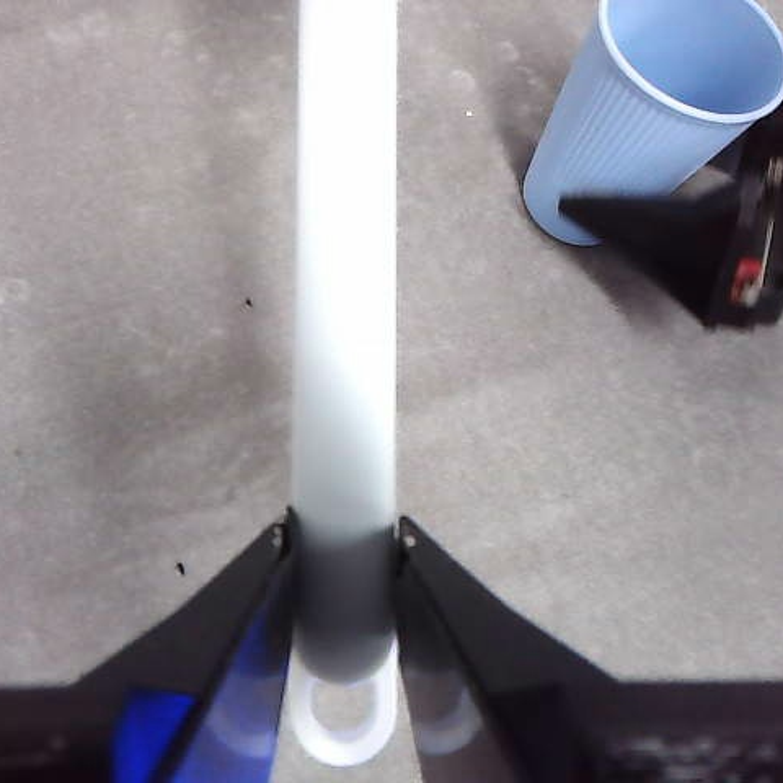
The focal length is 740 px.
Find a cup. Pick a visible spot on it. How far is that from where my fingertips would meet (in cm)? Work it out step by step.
Where the fingertips would meet: at (343, 542), depth: about 13.3 cm
Cup: at (674, 77), depth: about 34.1 cm
Forward = object depth - fingertip depth = 34.1 - 13.3 = 20.8 cm
Right of the fingertips: about 15.2 cm
Down from the fingertips: about -17.2 cm
Distance = sqrt(forward^2 + right^2 + down^2) = sqrt(20.8^2 + 15.2^2 + (-17.2)^2) = 31.0 cm
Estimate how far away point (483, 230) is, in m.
0.372
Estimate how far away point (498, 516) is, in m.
0.316
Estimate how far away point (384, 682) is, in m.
0.129
